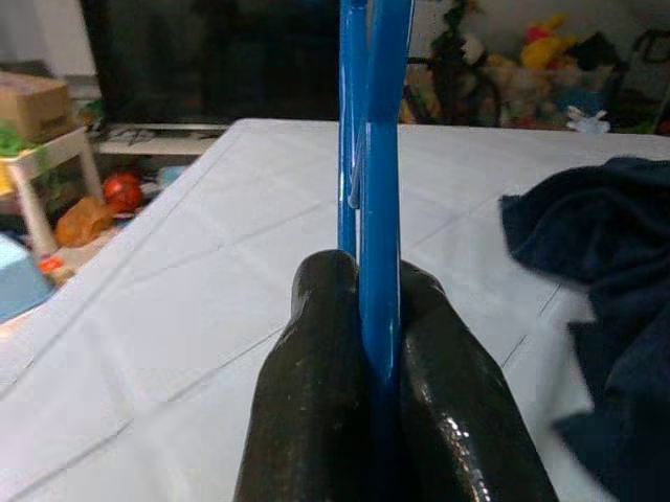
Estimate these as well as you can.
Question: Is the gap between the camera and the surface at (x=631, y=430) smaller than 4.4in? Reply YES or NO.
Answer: NO

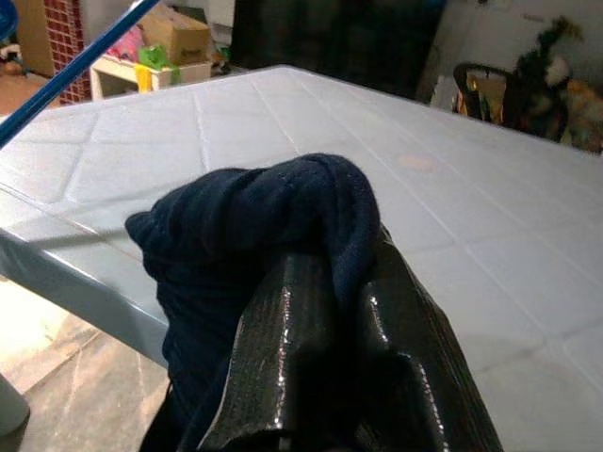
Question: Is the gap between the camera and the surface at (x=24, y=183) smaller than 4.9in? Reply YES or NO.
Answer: NO

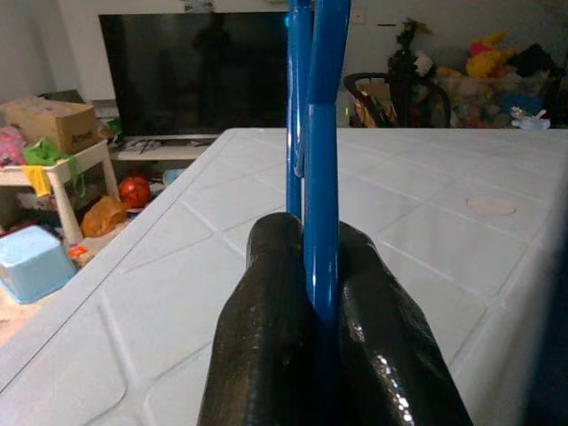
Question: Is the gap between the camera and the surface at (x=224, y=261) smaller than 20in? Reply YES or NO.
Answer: YES

